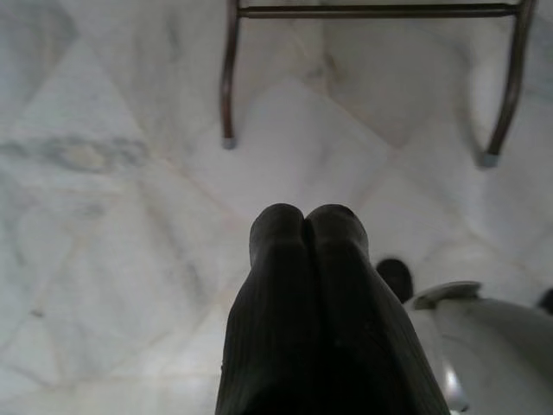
Point (x=458, y=224) sits 594mm from the camera.
In this image, the depth of point (x=424, y=119) is roughly 616mm.
Comparing point (x=47, y=76) and point (x=291, y=213), the smaller distance from the camera belongs to point (x=291, y=213).
The real-world distance between point (x=291, y=213) and point (x=47, y=76) is approximately 931mm.
In the real scene, point (x=516, y=377) and point (x=424, y=119) are separated by 501mm, point to point.
The range from the camera to point (x=516, y=377) is 196mm.
The distance between the lens and point (x=305, y=159) is 642mm.
Relative to the camera, point (x=191, y=354) sits at a depth of 654mm.
